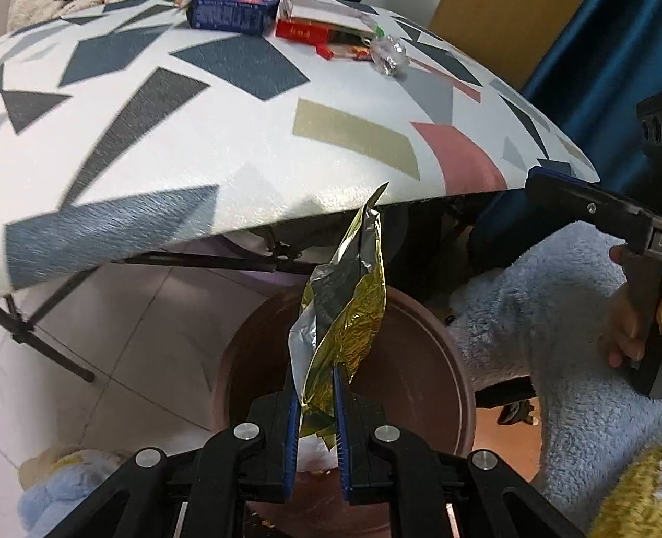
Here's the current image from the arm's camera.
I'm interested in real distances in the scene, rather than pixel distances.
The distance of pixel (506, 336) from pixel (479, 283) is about 10.3 cm.
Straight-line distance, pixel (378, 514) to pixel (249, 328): 22.5 cm.
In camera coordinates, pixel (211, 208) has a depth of 14.4 cm.
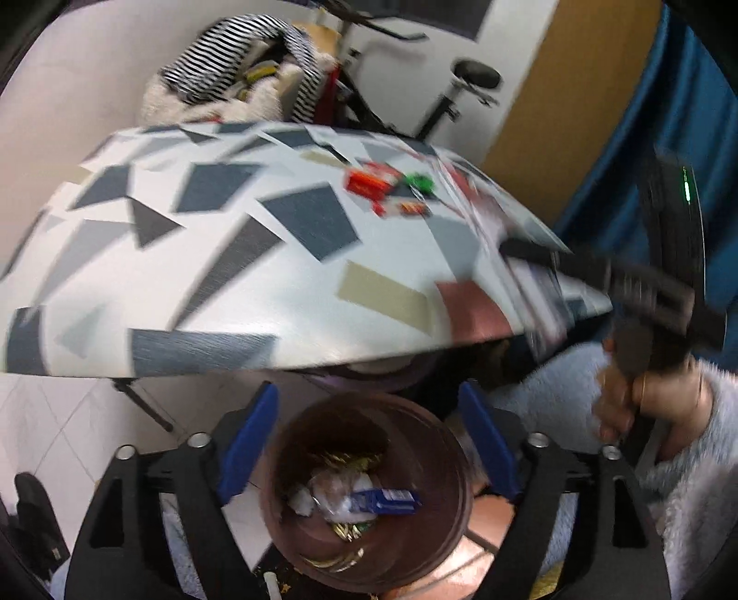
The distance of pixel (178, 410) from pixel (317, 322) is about 58.2 cm.
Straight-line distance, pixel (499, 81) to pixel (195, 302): 123.2 cm.
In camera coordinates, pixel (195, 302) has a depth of 19.3 cm.
